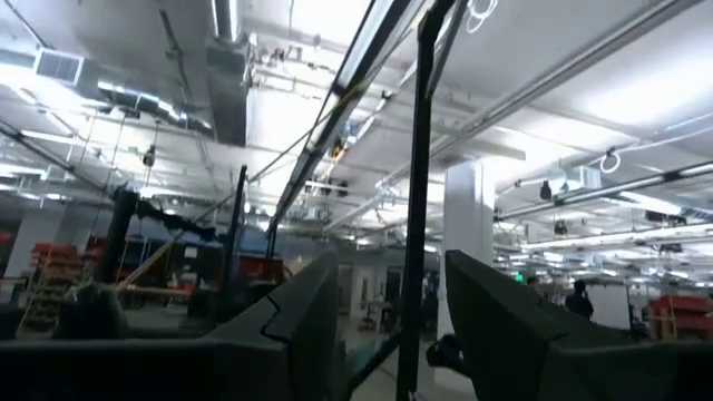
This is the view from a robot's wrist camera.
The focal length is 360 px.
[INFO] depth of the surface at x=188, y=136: 3.81 m
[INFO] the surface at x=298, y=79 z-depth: 2.73 m
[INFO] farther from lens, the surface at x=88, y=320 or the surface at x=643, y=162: the surface at x=643, y=162
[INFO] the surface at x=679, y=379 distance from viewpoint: 0.04 m
